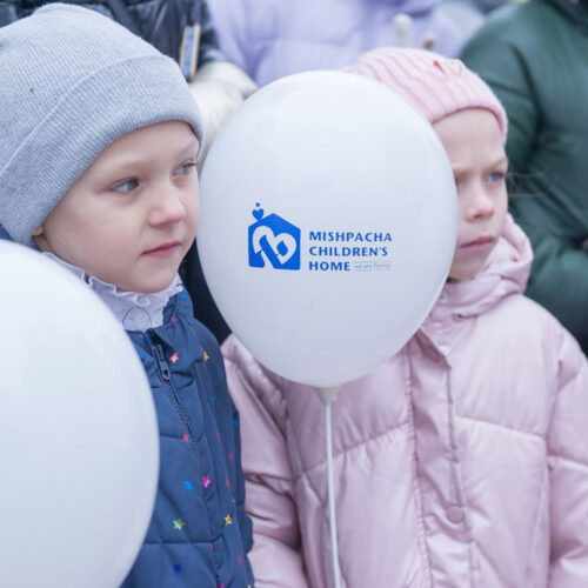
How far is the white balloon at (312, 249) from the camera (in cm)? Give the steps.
Opposite edges: (326, 71), (326, 388)
Physical size ≈ 29.3 cm
Size in the image = 388 - 71 = 317 px
Focal length ≈ 2190 px
Depth = focal length · physical size / size in the image = 2190 · 29.3 / 317 = 202.4 cm
